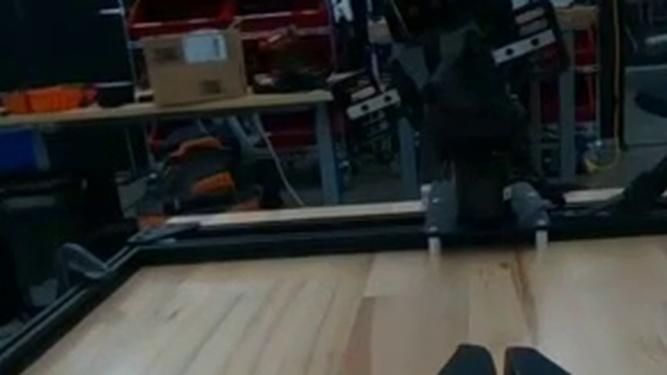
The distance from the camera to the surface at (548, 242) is 0.7 m.
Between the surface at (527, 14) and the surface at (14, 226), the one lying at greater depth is the surface at (14, 226).
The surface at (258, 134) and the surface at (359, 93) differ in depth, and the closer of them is the surface at (359, 93).
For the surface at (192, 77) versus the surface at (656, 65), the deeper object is the surface at (656, 65).
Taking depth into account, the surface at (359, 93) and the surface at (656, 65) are 4.1 m apart.
